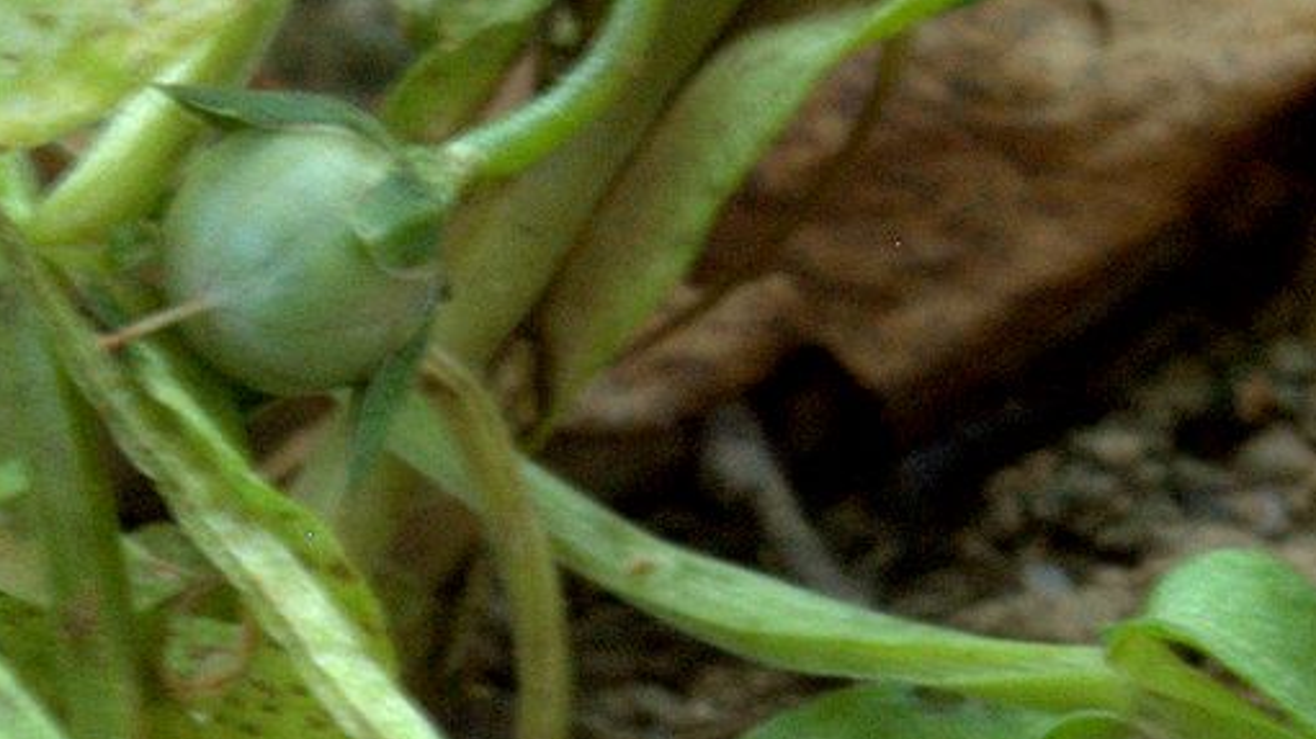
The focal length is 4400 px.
Measure the round green fruit capsule @ x=292, y=261 to the green plant stem @ x=776, y=606, straight line. (in mm) Number only. Answer: 15
What's the z-distance of the round green fruit capsule @ x=292, y=261 from the camera? (in mm) Number only. Answer: 67
